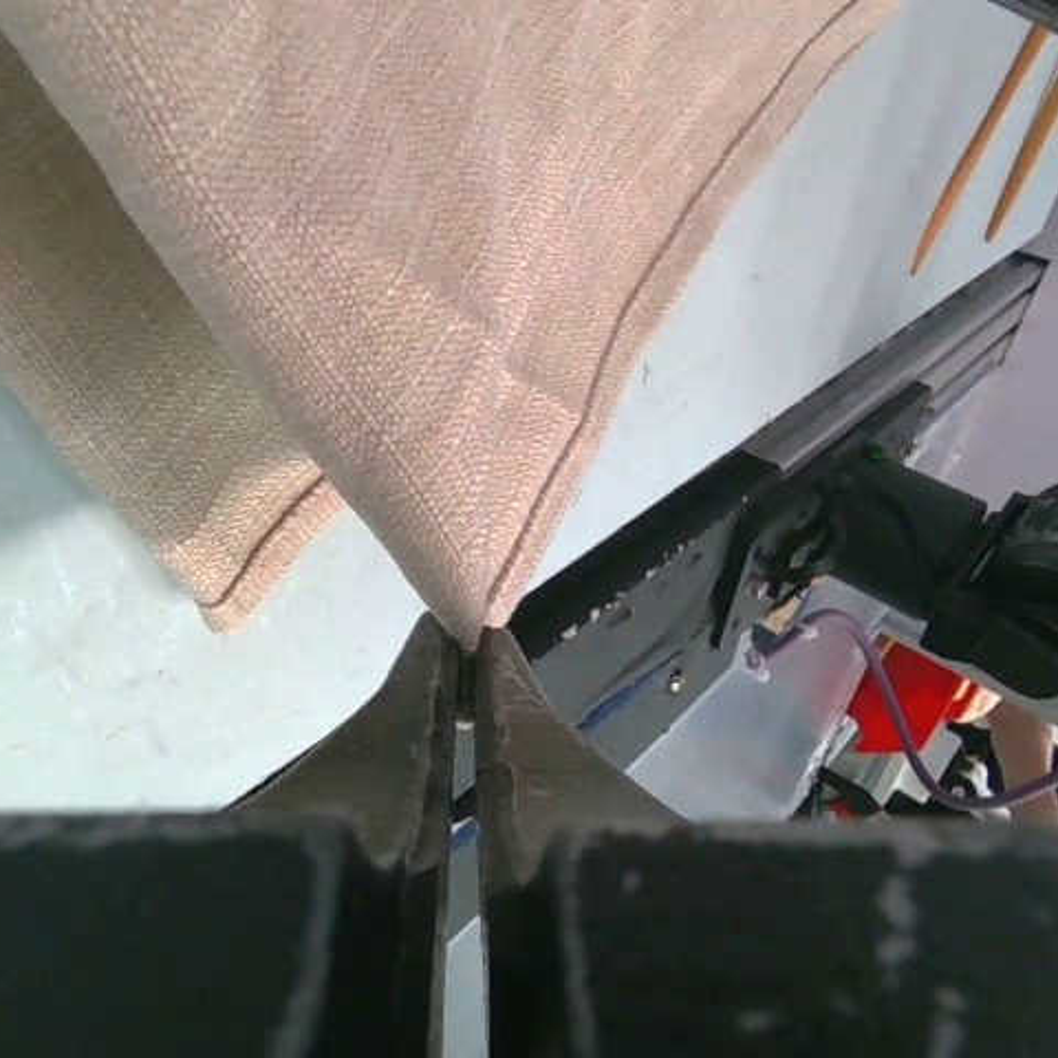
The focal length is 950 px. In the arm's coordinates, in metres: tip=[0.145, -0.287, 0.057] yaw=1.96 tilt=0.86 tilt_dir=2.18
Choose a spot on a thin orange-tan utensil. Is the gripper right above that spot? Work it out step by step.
Thin orange-tan utensil: at (966, 159)
Where the gripper would land: (286, 524)
Gap right in the image ≈ 0.361 m
Gap up in the image ≈ -0.030 m (measured in the arm's xy plane; from this camera angle, the point appears above the landing spot)
Image right, in the arm's axes = (cos(yaw), sin(yaw)) = (cos(1.96), sin(1.96)) = (-0.379, 0.925)
Image up, in the arm's axes = (-sin(yaw), cos(yaw)) = (-0.925, -0.379)
Move = gap right × image right + gap up × image up = 0.361 × (-0.379, 0.925) + (-0.030) × (-0.925, -0.379) = (-0.109, 0.345) m
New position = tip + move = (0.145, -0.287) + (-0.109, 0.345) = (0.036, 0.058) m
Length of the move = √((-0.109)² + 0.345²) = 0.362 m
Lined up (within 0.02 m)? 0.362 ≥ 0.02, so no
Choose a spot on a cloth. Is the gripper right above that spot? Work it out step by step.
Cloth: at (303, 230)
Where the gripper would land: (286, 524)
Gap right in the image ≈ -0.001 m
Gap up in the image ≈ 0.061 m
Image right, in the arm's axes = (cos(yaw), sin(yaw)) = (cos(1.96), sin(1.96)) = (-0.379, 0.925)
Image up, in the arm's axes = (-sin(yaw), cos(yaw)) = (-0.925, -0.379)
Move = gap right × image right + gap up × image up = -0.001 × (-0.379, 0.925) + 0.061 × (-0.925, -0.379) = (-0.056, -0.024) m
New position = tip + move = (0.145, -0.287) + (-0.056, -0.024) = (0.089, -0.311) m
Length of the move = √((-0.056)² + (-0.024)²) = 0.061 m
Lined up (within 0.02 m)? 0.061 ≥ 0.02, so no
